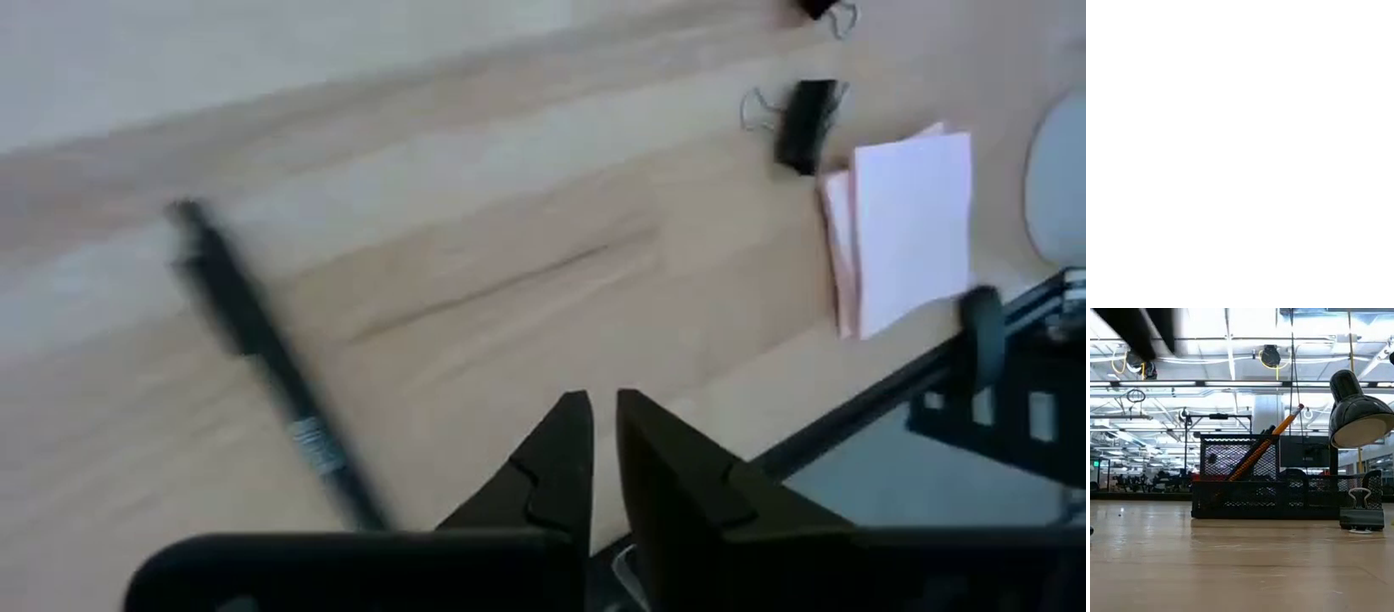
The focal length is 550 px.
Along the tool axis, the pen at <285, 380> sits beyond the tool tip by 5.1 cm.
